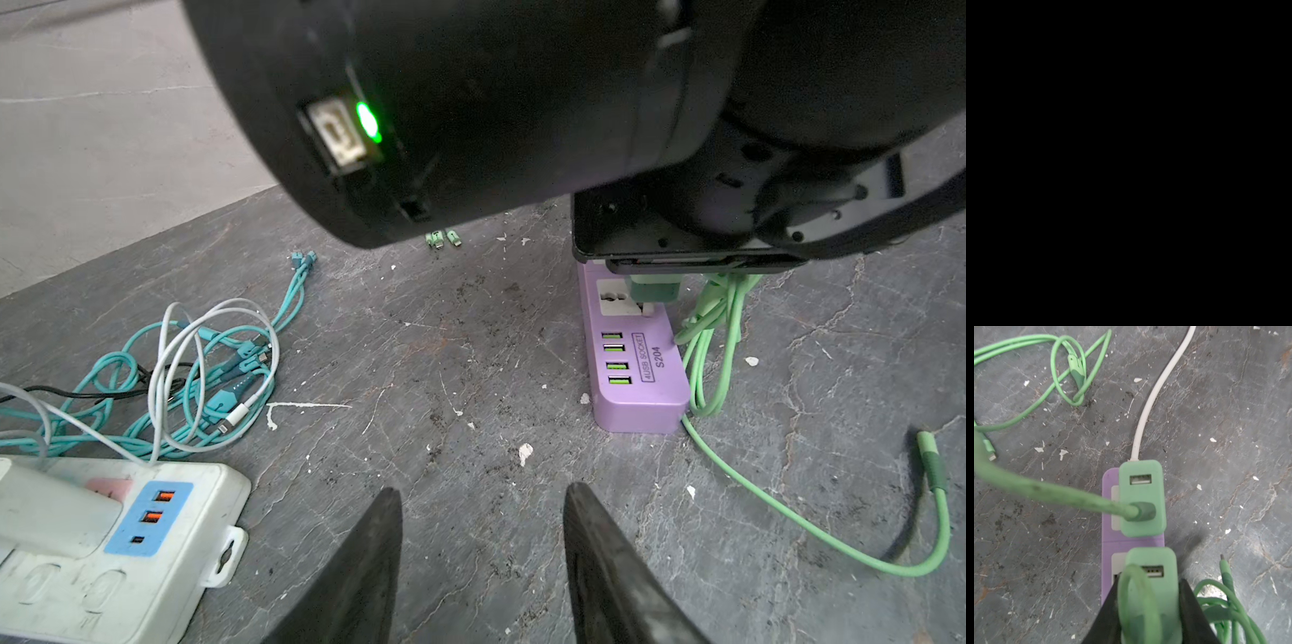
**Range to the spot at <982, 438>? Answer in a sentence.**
Looking through the camera, the spot at <982, 438> is about 0.199 m away.

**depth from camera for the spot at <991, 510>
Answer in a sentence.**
The spot at <991, 510> lies at roughly 0.188 m from the camera.

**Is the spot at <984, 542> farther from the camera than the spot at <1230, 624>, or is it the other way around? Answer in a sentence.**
As for the spot at <984, 542> and the spot at <1230, 624>, the farther away is the spot at <984, 542>.

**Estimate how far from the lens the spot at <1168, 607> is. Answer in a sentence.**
The range from the camera to the spot at <1168, 607> is 0.073 m.

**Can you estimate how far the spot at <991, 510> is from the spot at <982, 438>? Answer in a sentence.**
A string stretched from the spot at <982, 438> to the spot at <991, 510> would measure 0.069 m.

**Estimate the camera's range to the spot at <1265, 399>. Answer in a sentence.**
In this image, the depth of the spot at <1265, 399> is roughly 0.184 m.

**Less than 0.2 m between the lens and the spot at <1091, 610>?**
Yes.

